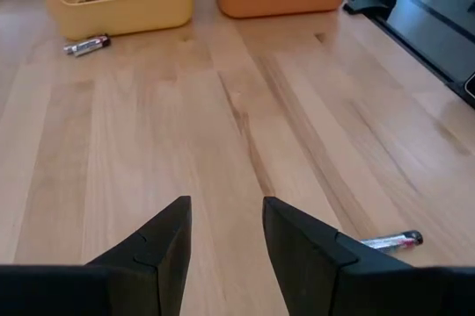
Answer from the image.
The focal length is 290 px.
1. Is the claim 'the battery located at [391, 240] is not on the right side of the photo' correct?
no
2. Someone sees this photo directly on a screen. Which half, left or right, should they look at to find the battery located at [391, 240]?
right
